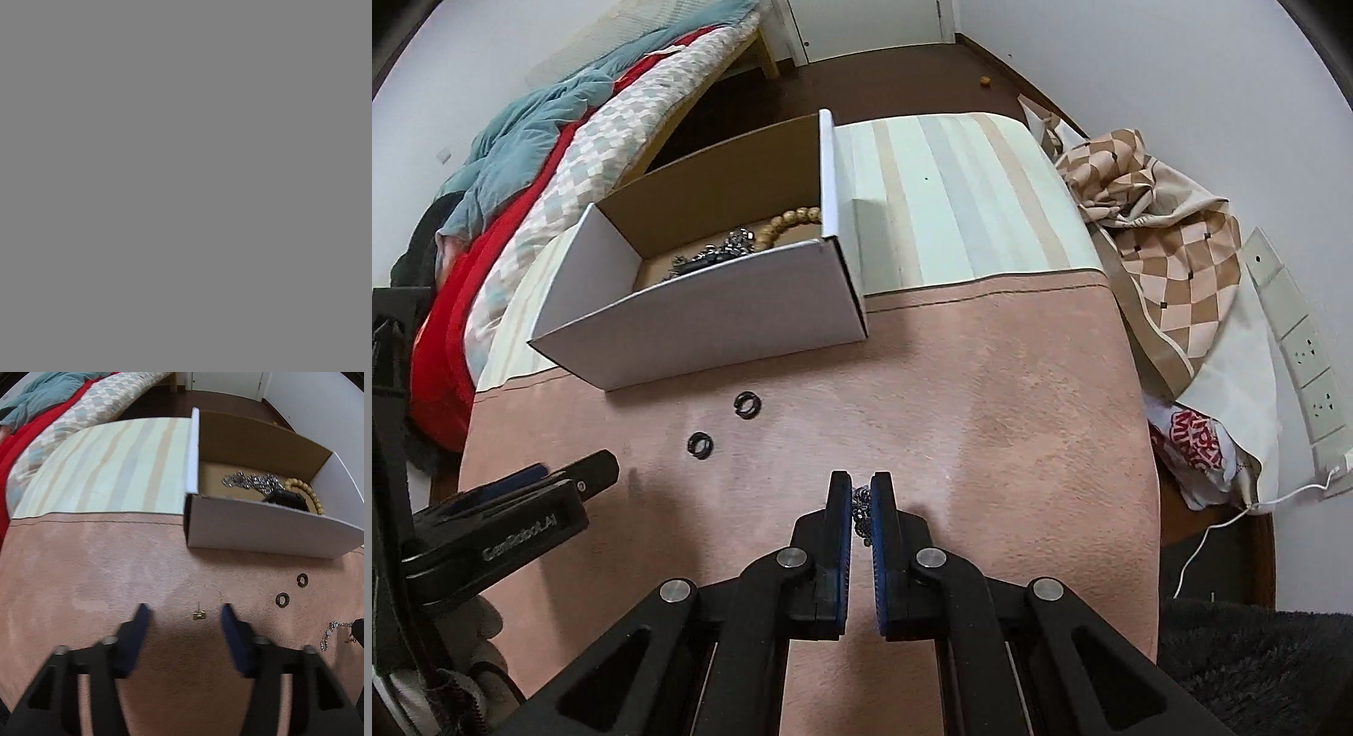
1. What's the camera's distance to the open white cardboard box seen at (267,529) in inches? Number only.
4.1
2. If I drew a straight line from the pink mat seen at (99,573) to the small gold earring seen at (199,615), how long would it be in inches? Number only.
3.7
3. From the camera, how far is the small gold earring seen at (199,615) in inches? Number only.
5.0
